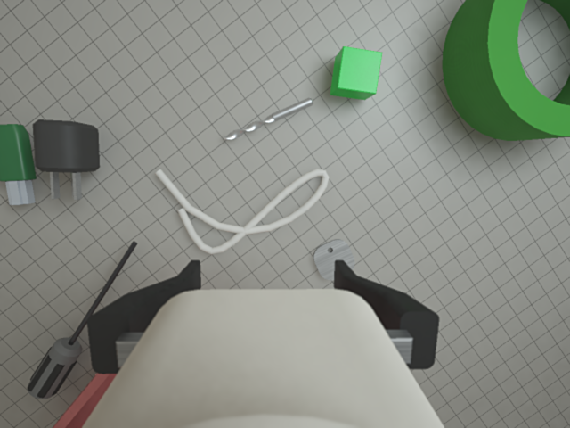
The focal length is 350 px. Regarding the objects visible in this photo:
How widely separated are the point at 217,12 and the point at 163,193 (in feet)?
0.394

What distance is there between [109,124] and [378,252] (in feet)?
0.661

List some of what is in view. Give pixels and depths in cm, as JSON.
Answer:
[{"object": "screwdriver", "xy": [67, 349], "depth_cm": 23.2}, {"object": "key", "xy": [329, 257], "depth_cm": 24.7}, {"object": "charger", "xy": [66, 152], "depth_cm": 19.4}, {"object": "plug", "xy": [17, 163], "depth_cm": 21.5}, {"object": "block", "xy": [355, 73], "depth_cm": 20.9}]

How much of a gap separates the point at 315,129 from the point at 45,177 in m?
0.180

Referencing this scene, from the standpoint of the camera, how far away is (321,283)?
0.831 feet

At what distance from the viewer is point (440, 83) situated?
237 mm

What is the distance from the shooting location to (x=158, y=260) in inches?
9.55

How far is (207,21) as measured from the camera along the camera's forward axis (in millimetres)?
221

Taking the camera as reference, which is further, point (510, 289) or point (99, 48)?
point (510, 289)

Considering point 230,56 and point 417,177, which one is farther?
point 417,177

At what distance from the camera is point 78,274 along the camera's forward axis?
240 millimetres

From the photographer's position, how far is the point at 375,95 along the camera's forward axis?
0.235m

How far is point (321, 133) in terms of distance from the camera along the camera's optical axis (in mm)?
237

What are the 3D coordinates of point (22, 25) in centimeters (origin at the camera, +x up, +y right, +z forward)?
(11.5, -16.1, 21.4)

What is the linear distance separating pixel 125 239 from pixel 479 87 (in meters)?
0.243

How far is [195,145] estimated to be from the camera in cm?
23.2

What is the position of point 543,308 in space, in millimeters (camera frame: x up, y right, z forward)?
(-72, 198, 269)
